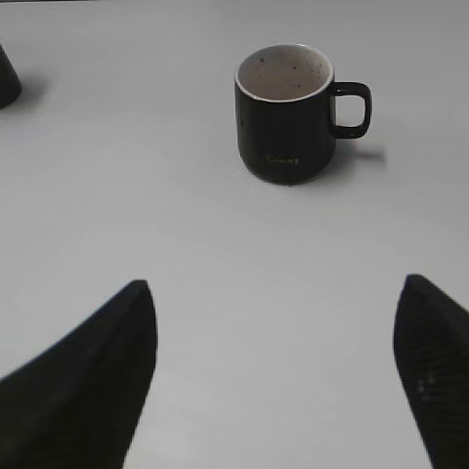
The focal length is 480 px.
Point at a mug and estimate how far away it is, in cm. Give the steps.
Pixel: (287, 88)
Endpoints: (301, 44), (306, 180)
Apparent size = √((306 - 301)² + (180 - 44)²) = 136 px
True size ≈ 11.4 cm
Distance from the camera = focal length × true size / apparent size = 480 × 11.4 / 136 = 40.2 cm
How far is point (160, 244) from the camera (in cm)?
38.9
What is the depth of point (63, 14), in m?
0.602
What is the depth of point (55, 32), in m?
0.578
